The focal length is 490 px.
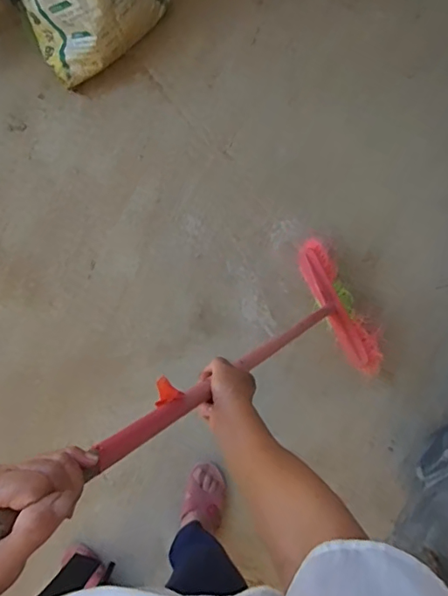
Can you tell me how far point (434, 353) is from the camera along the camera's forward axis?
115.9cm

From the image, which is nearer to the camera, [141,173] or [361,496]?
[361,496]

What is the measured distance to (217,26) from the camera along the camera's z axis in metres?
1.360

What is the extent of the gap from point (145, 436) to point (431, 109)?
1261mm

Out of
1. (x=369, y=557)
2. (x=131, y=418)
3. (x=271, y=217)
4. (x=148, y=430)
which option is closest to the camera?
(x=369, y=557)

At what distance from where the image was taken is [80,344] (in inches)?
48.94

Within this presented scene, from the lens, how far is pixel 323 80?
131.3 cm

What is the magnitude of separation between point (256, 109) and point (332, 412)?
81.9cm

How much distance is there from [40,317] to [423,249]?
3.270 ft

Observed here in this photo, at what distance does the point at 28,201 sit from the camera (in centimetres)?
128.0

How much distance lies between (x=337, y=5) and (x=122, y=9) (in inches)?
23.86

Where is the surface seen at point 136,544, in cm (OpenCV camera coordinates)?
(-20.1, 56.6, 114.3)

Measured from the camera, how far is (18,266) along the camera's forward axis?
4.103 feet

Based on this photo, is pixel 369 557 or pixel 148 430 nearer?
pixel 369 557

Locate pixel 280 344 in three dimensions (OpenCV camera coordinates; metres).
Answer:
(0.087, 0.070, 0.757)

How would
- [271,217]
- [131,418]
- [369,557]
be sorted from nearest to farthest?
[369,557] < [131,418] < [271,217]

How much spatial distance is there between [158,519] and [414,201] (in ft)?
3.350

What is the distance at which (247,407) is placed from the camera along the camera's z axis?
20.12 inches

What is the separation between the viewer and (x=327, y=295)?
115.5cm

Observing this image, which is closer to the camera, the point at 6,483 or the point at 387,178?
the point at 6,483

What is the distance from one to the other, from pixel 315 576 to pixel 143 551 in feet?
3.153

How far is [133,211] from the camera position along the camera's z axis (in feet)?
4.229

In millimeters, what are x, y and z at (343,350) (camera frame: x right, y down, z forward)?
(286, 124, 1179)
